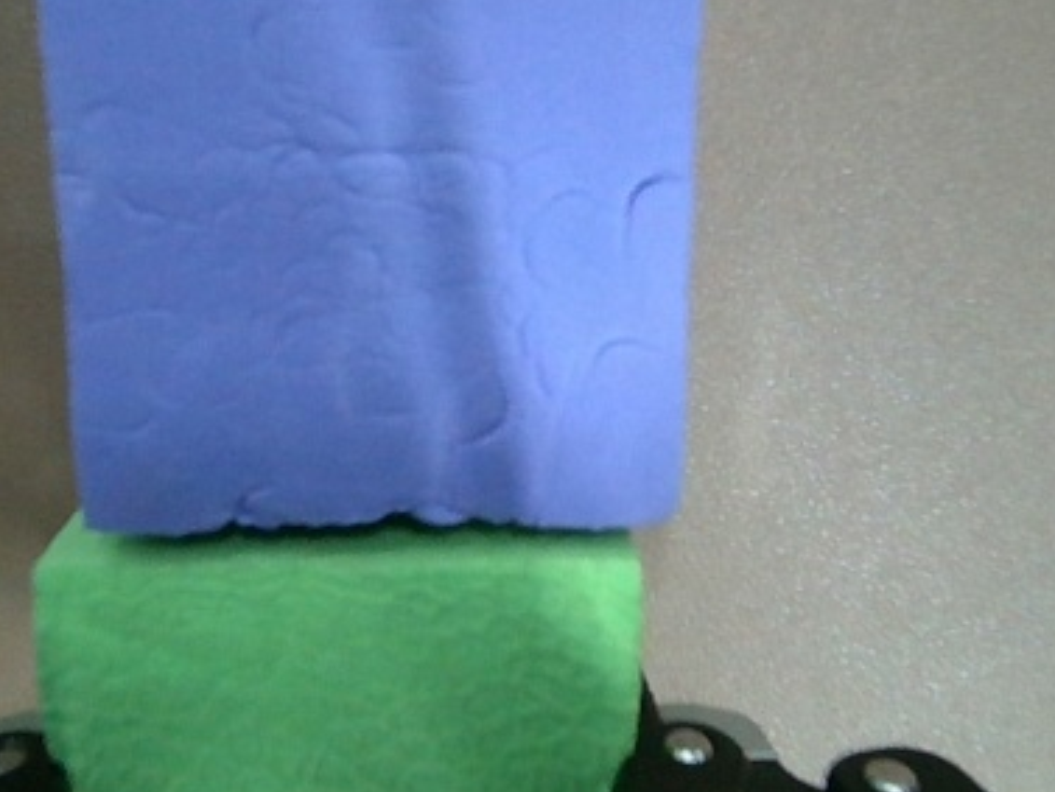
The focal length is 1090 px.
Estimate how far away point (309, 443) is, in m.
0.104
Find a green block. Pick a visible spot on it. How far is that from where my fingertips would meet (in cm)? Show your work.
Where the fingertips would meet: pixel (375, 642), depth ≈ 16.4 cm
Green block: pixel (373, 720), depth ≈ 10.3 cm
Ahead = object depth - fingertip depth = 10.3 - 16.4 = -6.1 cm
Right of the fingertips ≈ 0.4 cm
Down from the fingertips ≈ -1.5 cm
Distance = √(ahead² + right² + down²) = √((-6.1)² + 0.4² + (-1.5)²) = 6.3 cm
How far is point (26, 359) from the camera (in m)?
0.168
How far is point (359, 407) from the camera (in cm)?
10.3
